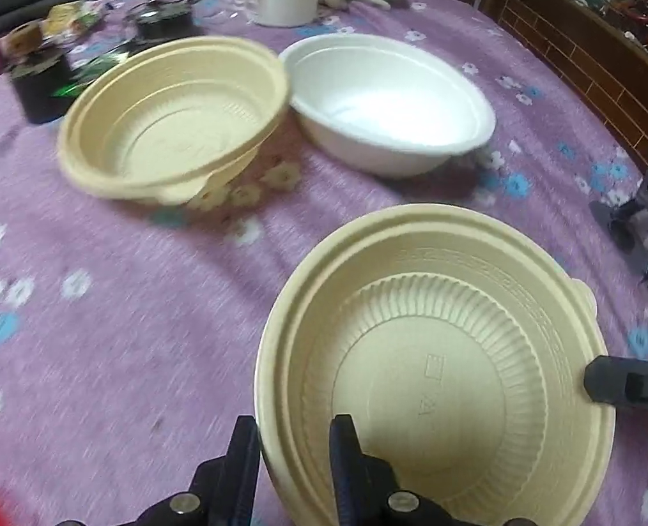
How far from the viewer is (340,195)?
9.29 inches

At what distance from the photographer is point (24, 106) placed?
247 millimetres

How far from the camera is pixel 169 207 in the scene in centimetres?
22.0

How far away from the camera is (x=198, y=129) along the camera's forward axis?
25.4cm

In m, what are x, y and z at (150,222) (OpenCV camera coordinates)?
(-0.099, -0.026, 0.212)

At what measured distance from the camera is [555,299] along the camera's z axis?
0.15m

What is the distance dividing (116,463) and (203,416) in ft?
0.15

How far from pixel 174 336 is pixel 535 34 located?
4.203 ft

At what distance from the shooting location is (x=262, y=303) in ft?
0.63

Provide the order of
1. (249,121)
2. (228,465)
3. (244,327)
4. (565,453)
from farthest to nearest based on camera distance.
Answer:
(249,121), (244,327), (565,453), (228,465)

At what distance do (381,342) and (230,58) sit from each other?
21.1 centimetres

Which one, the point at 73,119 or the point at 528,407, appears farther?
the point at 73,119

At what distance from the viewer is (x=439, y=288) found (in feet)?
0.56

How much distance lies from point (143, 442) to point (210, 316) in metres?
0.07

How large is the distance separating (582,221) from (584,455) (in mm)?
200

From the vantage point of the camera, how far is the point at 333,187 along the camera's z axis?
0.24 meters

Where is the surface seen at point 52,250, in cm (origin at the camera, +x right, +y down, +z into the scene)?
(-16.0, -1.4, 19.4)

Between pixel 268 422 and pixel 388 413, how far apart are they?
63 mm

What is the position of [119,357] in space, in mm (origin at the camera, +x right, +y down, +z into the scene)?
(-98, 43, 167)

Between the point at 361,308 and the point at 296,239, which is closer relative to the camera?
the point at 361,308

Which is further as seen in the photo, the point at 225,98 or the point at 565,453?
the point at 225,98

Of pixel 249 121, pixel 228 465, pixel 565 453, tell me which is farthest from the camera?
pixel 249 121

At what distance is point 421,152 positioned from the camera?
0.20 m
